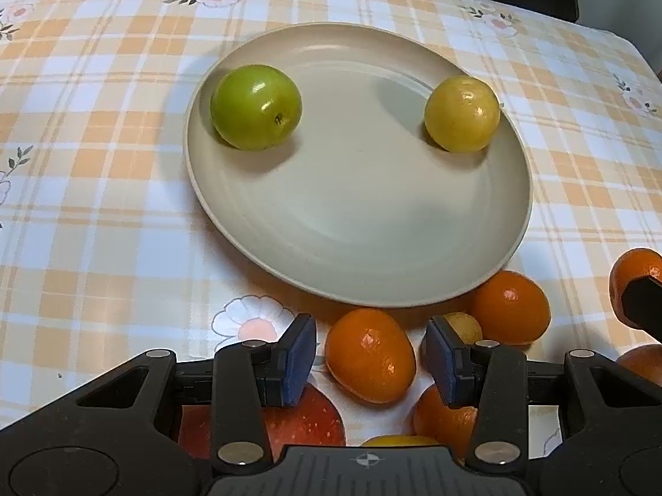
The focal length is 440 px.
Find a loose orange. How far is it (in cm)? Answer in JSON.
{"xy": [370, 354], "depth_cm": 15.5}
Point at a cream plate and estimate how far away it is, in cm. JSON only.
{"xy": [319, 246], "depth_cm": 21.5}
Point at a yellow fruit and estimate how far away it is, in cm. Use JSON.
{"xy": [462, 113], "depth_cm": 24.3}
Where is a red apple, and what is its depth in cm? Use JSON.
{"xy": [298, 418], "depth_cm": 12.5}
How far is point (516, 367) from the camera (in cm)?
9.1
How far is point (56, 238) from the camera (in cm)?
18.0
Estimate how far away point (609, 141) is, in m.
0.340
